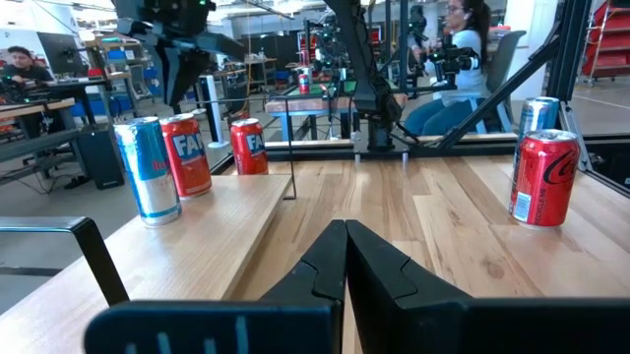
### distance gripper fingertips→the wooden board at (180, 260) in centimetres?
28.9

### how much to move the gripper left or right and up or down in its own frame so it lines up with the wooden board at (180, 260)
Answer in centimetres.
15.8 left and 14.3 down

